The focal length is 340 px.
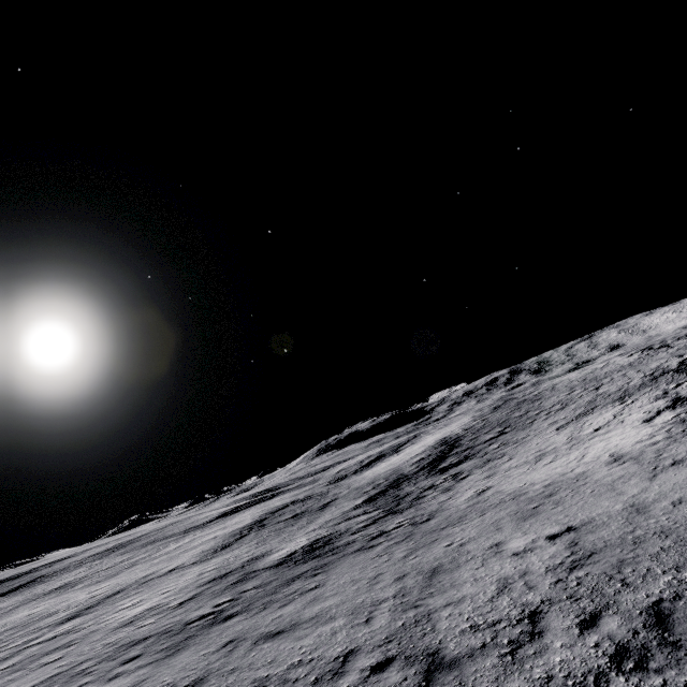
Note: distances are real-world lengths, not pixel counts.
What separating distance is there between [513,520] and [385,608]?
19.8 ft

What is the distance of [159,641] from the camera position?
12.0 m

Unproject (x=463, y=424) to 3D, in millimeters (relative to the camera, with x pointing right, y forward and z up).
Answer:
(15658, 44938, -10602)

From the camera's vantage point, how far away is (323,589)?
39.3ft

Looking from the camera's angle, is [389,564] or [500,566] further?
[389,564]

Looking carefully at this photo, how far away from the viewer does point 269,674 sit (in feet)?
26.2

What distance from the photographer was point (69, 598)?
28219 mm

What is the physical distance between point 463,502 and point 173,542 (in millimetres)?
38131

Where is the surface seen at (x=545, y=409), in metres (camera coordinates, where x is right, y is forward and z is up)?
(19.13, 32.47, -6.24)

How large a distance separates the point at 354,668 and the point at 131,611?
1603 cm

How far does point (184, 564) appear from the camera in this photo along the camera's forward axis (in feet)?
81.7

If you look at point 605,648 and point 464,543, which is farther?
point 464,543

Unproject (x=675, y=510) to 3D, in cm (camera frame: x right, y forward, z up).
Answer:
(894, 924, -449)

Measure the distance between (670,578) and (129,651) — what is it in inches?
634

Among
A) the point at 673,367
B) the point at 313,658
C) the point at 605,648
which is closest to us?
the point at 605,648

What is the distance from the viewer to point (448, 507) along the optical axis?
17500 mm

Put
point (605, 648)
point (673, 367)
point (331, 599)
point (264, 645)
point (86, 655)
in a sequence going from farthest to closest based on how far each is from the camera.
1. point (673, 367)
2. point (86, 655)
3. point (331, 599)
4. point (264, 645)
5. point (605, 648)

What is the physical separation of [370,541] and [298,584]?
407 centimetres

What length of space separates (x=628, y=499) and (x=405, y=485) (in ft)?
56.3

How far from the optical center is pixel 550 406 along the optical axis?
3303cm

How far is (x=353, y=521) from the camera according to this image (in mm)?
21453

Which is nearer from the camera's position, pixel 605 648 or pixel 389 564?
pixel 605 648

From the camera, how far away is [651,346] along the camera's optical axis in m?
47.1
